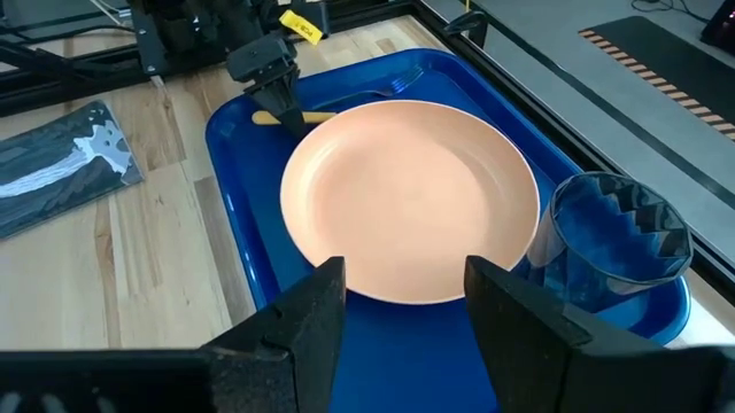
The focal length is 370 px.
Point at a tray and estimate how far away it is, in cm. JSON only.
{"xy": [409, 368], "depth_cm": 29.9}
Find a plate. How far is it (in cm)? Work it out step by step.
Location: (409, 191)
Edge pixels: (281, 202), (539, 202)
Span in pixels = 539 - 281 = 258 px
Actual span ~ 25.1 cm
Depth = focal length * actual span / span in pixels = 370 * 25.1 / 258 = 36.0 cm
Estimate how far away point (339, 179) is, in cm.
40.1
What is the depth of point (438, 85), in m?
0.52
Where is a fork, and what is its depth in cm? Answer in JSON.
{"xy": [399, 85], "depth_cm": 51.4}
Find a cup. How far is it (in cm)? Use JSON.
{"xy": [611, 248], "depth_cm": 28.5}
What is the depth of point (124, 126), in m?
0.46
